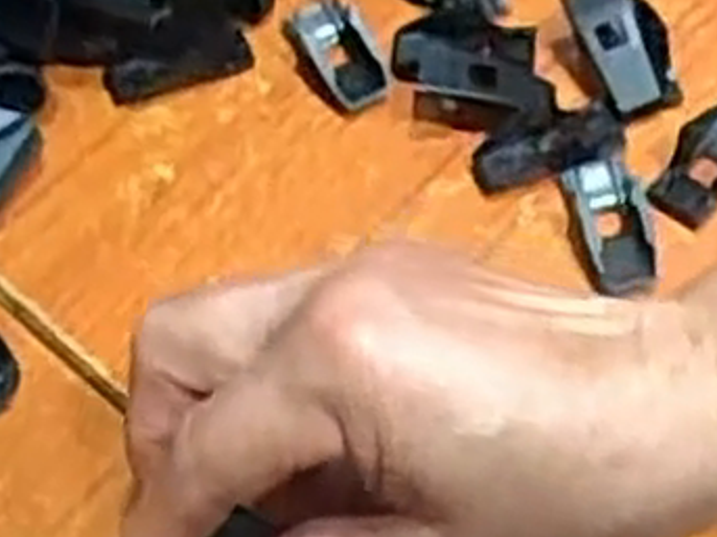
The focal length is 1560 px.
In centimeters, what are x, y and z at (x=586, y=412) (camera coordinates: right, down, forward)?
(4.5, 2.8, 30.2)

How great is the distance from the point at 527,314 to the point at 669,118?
14.2 centimetres

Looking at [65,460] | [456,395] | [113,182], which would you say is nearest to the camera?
[456,395]

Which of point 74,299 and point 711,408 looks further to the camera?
point 74,299

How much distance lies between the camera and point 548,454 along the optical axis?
30.0 cm

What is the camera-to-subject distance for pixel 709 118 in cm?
43.3

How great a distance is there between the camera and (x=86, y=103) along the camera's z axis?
1.546ft

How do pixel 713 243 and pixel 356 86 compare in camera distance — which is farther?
pixel 356 86

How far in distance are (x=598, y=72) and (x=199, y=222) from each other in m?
0.122

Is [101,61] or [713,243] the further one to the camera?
[101,61]

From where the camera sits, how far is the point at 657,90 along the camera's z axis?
43.4 cm

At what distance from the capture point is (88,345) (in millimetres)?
425

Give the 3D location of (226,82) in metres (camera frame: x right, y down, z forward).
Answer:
(-0.038, -0.055, 0.467)

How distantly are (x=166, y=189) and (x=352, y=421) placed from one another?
16.3cm

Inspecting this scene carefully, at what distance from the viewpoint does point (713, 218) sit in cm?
41.8

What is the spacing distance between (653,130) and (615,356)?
0.468ft

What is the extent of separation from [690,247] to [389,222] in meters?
0.083

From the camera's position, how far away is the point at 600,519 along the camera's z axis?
0.306 m

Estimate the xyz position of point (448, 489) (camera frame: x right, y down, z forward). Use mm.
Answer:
(18, 44, 305)

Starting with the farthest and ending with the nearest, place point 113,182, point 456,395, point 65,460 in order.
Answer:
1. point 113,182
2. point 65,460
3. point 456,395

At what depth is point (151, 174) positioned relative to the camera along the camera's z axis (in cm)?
45.4

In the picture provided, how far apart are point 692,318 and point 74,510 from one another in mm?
169

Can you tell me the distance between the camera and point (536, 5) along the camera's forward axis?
46.6 centimetres
